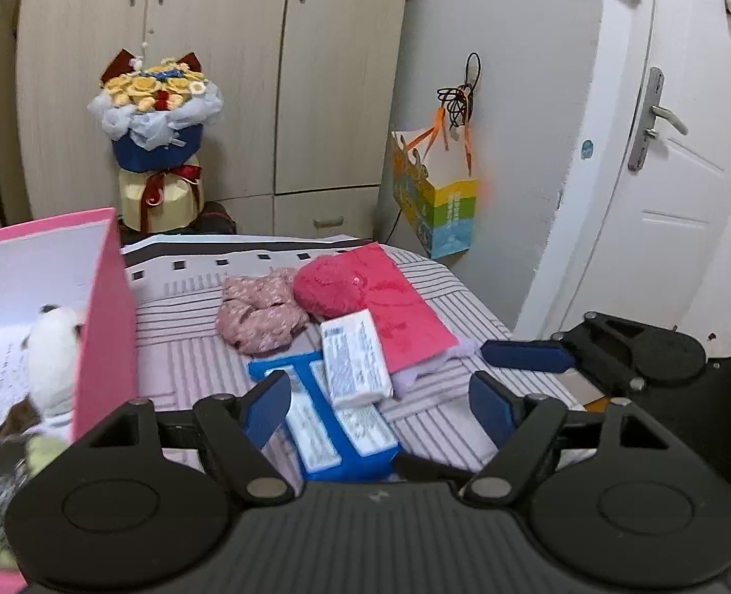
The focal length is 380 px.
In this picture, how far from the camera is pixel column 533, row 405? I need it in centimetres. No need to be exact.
around 10 centimetres

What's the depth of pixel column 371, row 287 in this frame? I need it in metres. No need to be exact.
around 0.37 metres

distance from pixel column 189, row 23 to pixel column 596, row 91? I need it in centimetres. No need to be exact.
around 88 centimetres

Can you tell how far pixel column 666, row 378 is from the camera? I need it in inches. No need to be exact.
around 5 inches

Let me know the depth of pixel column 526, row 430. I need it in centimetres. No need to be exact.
around 8 centimetres

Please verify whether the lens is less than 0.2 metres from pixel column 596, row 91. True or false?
false

